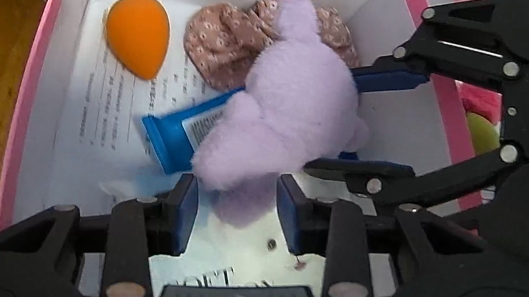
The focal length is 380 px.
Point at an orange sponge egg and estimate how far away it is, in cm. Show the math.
Location: (138, 41)
Edge pixels: (104, 37), (169, 37)
Span in the image = 169 − 104 = 65 px
Actual span ≈ 4.0 cm
Distance from the camera = focal length × actual span ÷ span in the image = 380 × 4.0 ÷ 65 = 23.4 cm
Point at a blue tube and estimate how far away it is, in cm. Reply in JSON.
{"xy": [176, 132], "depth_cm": 20.4}
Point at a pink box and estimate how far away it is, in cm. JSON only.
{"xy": [39, 66], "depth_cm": 11.3}
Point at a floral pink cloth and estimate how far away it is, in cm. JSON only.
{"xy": [232, 41], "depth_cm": 25.3}
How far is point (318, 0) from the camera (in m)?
0.267
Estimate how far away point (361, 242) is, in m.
0.079
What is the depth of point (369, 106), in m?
0.253
